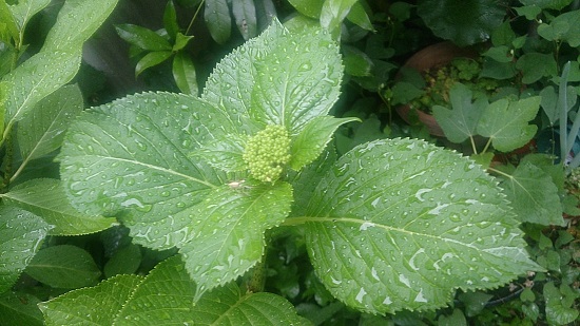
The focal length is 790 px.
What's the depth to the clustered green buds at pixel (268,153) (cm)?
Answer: 44.8 cm
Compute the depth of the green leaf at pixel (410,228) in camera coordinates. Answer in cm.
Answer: 45.4 cm
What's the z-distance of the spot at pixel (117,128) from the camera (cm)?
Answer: 48.3 cm
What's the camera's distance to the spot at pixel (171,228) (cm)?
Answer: 46.9 cm
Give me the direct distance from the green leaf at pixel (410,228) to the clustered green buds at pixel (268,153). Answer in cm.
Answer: 9.2 cm
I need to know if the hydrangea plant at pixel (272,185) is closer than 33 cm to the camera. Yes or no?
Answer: No
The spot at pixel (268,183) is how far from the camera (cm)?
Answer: 46.5 cm
